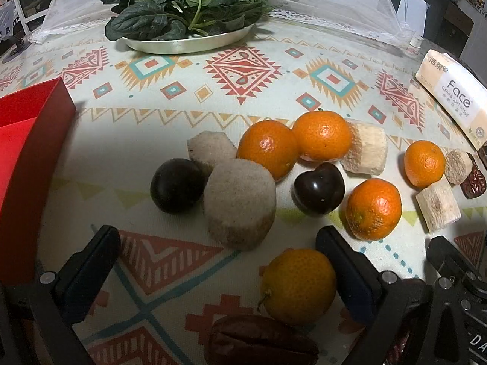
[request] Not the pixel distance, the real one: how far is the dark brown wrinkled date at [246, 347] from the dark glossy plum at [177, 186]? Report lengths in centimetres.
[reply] 7.8 cm
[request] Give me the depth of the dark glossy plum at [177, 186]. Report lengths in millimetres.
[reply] 108 mm
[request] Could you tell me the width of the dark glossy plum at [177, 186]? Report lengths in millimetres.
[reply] 28 mm
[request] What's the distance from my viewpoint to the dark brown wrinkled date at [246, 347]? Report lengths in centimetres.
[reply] 6.6 cm
